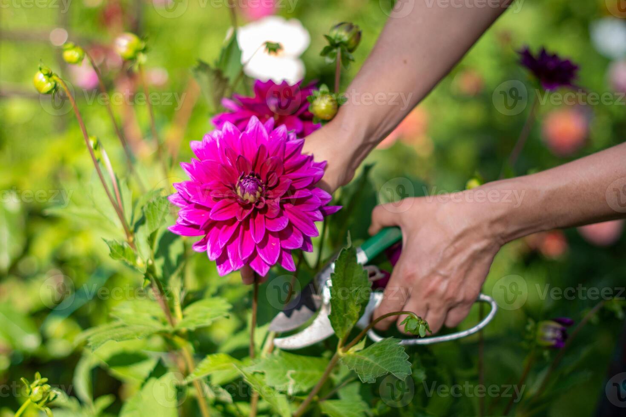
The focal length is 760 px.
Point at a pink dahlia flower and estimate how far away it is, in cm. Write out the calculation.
Position in the image: (251, 197)
Edge pixels: (176, 233), (325, 162)
Span in pixels = √((325 - 176)² + (233 - 162)²) = 165 px
Actual span ≈ 12.7 cm
Distance from the camera = focal length × actual span / span in pixels = 760 × 12.7 / 165 = 58.5 cm
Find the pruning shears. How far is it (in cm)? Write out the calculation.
Position in the image: (322, 302)
Edge pixels: (275, 315), (489, 297)
Span in pixels = √((489 - 275)² + (315 - 297)²) = 215 px
Actual span ≈ 18.9 cm
Distance from the camera = focal length × actual span / span in pixels = 760 × 18.9 / 215 = 66.8 cm
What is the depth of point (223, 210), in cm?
57.9
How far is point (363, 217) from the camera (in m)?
0.782
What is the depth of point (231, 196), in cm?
58.2
